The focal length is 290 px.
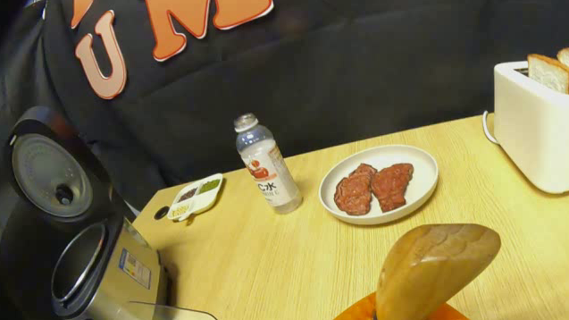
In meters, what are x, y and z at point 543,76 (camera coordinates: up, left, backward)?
(0.130, -0.309, -0.233)

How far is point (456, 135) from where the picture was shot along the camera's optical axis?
47.4cm

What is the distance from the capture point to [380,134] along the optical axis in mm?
635

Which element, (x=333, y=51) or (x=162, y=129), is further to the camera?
(x=162, y=129)

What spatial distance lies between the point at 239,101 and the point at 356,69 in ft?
0.964

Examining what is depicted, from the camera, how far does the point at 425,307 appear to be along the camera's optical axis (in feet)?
0.256

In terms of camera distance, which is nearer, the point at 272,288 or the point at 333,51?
the point at 272,288

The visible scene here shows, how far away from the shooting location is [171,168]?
0.887 m

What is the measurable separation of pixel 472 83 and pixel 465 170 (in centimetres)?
27.2

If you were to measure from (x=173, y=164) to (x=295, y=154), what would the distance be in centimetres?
42.0

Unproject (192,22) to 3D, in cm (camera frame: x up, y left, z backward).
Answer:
(36.1, 26.0, -60.1)

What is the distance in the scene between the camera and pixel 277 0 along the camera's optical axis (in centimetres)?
52.8

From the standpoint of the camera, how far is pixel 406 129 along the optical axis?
60.9 centimetres

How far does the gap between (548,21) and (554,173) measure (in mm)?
459

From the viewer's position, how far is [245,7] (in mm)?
552

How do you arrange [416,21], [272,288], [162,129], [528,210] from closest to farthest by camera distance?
[528,210] → [272,288] → [416,21] → [162,129]

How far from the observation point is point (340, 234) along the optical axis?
382mm

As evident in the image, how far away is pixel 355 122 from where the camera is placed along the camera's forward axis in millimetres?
638

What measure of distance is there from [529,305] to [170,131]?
0.897 meters

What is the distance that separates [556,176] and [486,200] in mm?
106

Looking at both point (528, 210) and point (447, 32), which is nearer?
point (528, 210)

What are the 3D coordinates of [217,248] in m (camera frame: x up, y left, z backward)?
(-0.171, 0.131, -0.487)

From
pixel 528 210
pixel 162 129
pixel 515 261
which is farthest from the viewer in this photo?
pixel 162 129
